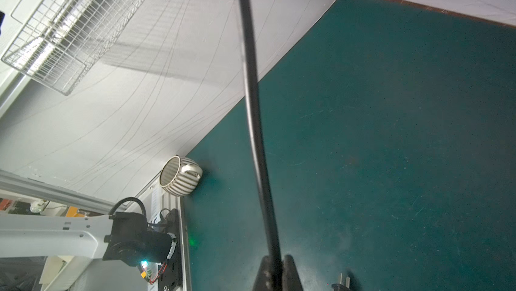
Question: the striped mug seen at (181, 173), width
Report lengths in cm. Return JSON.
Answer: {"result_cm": 11.1}

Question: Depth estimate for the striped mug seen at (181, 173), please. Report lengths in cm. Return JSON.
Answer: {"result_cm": 54.4}

